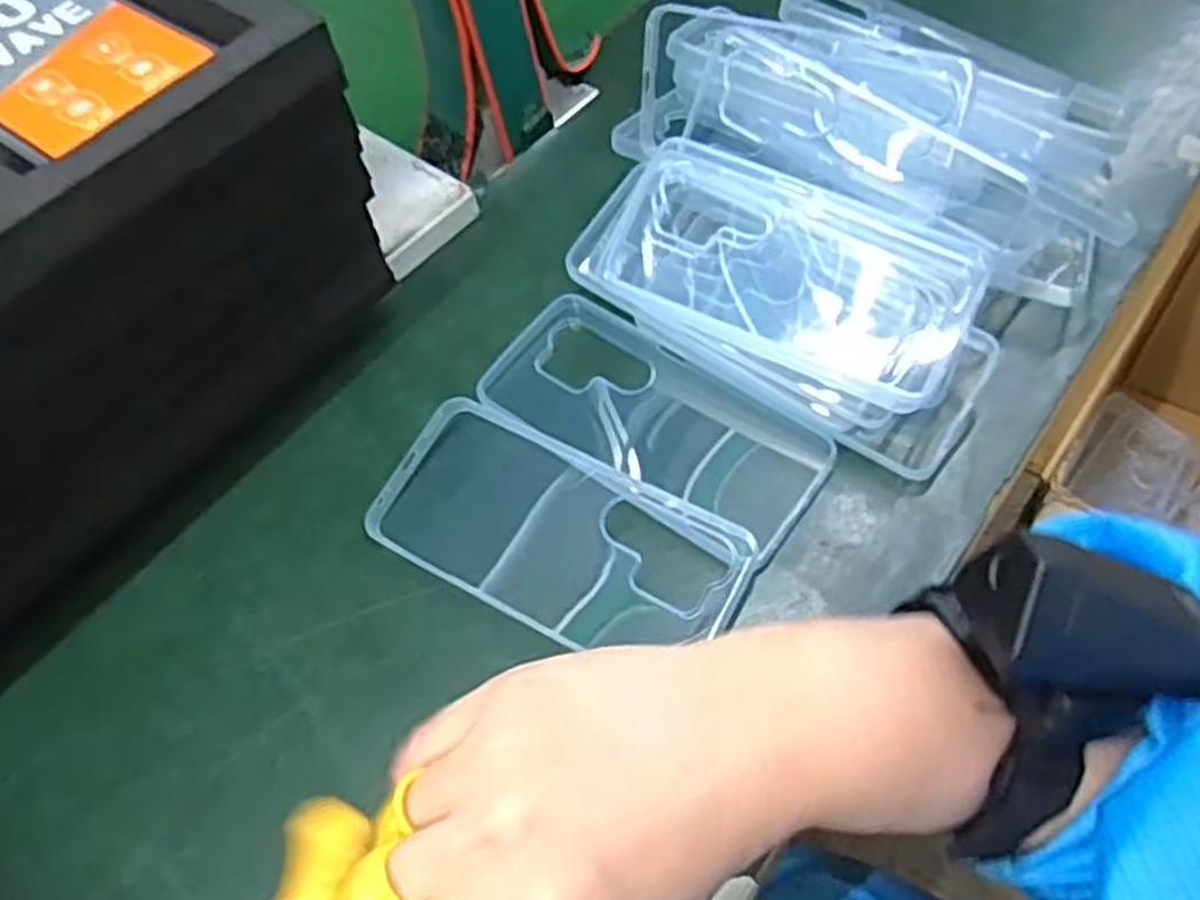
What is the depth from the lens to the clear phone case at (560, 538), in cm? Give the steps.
Edges: (396, 466), (728, 627)
True size across the view: about 17.0 cm
Size in the image = sqrt((728 - 396)^2 + (627 - 466)^2) = 369 px
Focal length: about 880 px
Depth = focal length * true size / size in the image = 880 * 17.0 / 369 = 40.5 cm
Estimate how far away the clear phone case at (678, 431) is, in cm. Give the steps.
Edges: (511, 341), (804, 514)
True size across the view: about 17.1 cm
Size in the image = sqrt((804 - 511)^2 + (514 - 341)^2) = 340 px
Depth = focal length * true size / size in the image = 880 * 17.1 / 340 = 44.3 cm
